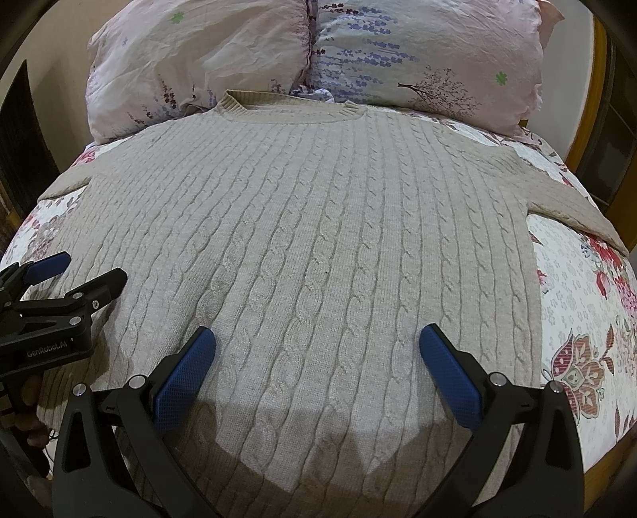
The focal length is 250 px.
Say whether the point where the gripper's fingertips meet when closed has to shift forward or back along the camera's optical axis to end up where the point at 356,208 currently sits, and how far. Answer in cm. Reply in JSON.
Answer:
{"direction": "forward", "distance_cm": 3.9}

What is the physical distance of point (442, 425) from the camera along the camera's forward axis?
0.087 metres

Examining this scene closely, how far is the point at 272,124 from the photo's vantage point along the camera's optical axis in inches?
10.11

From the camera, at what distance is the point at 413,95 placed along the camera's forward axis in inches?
10.76

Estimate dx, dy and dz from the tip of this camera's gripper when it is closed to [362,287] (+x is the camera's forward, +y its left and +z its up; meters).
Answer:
(0.004, -0.025, 0.023)

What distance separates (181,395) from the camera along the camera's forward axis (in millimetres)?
76

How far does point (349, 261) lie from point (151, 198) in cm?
18.8

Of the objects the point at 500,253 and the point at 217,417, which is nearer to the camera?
the point at 217,417

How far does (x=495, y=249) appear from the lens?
14.6cm

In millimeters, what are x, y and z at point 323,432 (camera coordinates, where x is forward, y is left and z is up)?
(90, -4, -75)

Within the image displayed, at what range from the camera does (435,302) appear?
12.6 cm

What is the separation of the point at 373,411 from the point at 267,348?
6.0cm

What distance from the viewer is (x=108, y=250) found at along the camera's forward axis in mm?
152

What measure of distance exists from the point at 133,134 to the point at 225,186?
37.3cm

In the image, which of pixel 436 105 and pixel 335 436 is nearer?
pixel 335 436

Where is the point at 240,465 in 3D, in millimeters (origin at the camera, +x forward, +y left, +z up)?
(79, 34, -92)

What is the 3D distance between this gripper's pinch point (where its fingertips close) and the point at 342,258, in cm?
4.4

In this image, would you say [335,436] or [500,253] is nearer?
[335,436]

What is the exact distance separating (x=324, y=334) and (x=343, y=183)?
0.119 metres

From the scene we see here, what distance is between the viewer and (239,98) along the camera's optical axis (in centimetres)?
28.7

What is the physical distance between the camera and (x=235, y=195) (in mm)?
180

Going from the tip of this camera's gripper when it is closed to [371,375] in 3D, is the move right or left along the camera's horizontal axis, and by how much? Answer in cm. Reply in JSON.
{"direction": "right", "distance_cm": 2.6}

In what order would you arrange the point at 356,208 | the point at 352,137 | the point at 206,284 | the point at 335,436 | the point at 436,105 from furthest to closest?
the point at 436,105 → the point at 352,137 → the point at 356,208 → the point at 206,284 → the point at 335,436

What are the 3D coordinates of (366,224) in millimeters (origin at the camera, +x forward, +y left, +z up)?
(160, -34, 26)

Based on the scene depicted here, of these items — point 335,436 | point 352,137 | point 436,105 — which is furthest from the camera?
point 436,105

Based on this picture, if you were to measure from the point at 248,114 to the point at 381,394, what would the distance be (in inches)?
13.39
